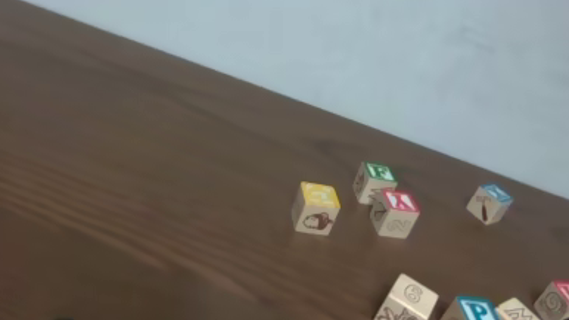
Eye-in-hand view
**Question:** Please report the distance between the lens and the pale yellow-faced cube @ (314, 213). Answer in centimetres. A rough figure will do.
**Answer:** It's roughly 39 centimetres from the lens.

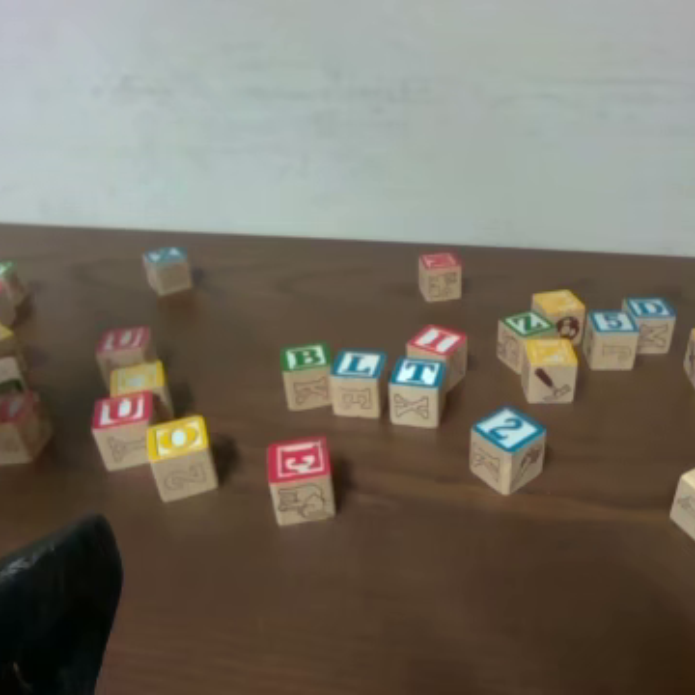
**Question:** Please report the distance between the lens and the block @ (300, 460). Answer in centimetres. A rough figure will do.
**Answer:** It's roughly 31 centimetres from the lens.

